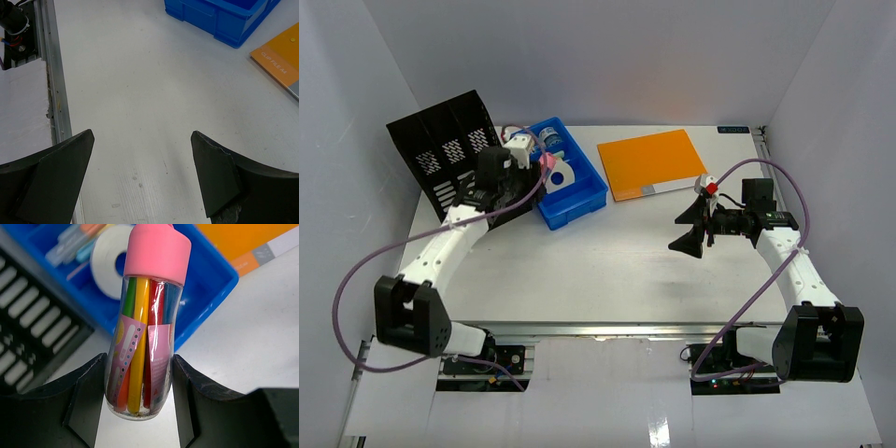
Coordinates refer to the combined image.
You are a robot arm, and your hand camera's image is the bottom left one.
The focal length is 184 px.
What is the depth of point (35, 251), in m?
0.229
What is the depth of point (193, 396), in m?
0.077
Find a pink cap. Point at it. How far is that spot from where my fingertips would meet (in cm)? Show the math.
Where the fingertips would meet: at (139, 358), depth ≈ 14.9 cm
Pink cap: at (156, 250), depth ≈ 11.1 cm
Forward = object depth - fingertip depth = 11.1 - 14.9 = -3.8 cm
Right of the fingertips ≈ 1.2 cm
Down from the fingertips ≈ -7.0 cm
Distance = sqrt(forward^2 + right^2 + down^2) = sqrt((-3.8)^2 + 1.2^2 + (-7.0)^2) = 8.1 cm
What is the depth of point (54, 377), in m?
0.304
